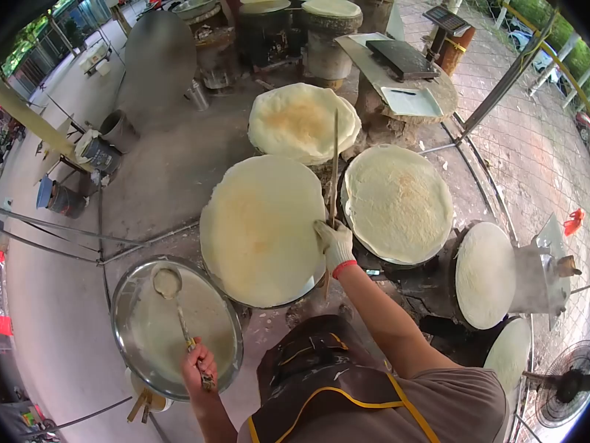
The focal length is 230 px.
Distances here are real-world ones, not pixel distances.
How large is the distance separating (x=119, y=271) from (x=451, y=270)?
201.7cm

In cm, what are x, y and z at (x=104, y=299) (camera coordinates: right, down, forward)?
(-163.4, 65.8, 133.7)

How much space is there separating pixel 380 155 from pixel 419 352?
1.951ft

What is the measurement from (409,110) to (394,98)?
9.4cm

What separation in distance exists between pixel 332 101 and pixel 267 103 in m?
0.250

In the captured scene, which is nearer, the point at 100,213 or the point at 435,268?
the point at 435,268

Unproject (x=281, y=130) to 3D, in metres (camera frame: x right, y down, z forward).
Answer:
(-0.046, -0.314, 0.743)

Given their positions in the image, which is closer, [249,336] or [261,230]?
[261,230]

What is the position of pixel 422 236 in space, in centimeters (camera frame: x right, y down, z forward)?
(39.6, 4.4, 62.1)

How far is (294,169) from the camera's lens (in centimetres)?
54.1

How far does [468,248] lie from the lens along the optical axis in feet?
2.027

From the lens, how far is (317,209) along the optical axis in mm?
513

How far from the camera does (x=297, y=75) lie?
6.486 feet

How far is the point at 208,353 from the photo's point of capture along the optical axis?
0.349 meters

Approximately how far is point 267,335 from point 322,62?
204.1 cm

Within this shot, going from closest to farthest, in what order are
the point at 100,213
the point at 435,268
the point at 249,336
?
the point at 435,268, the point at 249,336, the point at 100,213

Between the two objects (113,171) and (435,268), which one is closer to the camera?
(435,268)

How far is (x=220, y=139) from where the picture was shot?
1760mm

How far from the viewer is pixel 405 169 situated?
0.677 metres

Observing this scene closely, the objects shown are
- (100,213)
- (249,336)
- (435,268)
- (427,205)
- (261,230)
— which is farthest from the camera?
(100,213)

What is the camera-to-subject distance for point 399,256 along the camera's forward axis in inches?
23.80

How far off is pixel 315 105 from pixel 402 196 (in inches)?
17.99

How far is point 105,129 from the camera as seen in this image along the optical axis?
55.75 inches
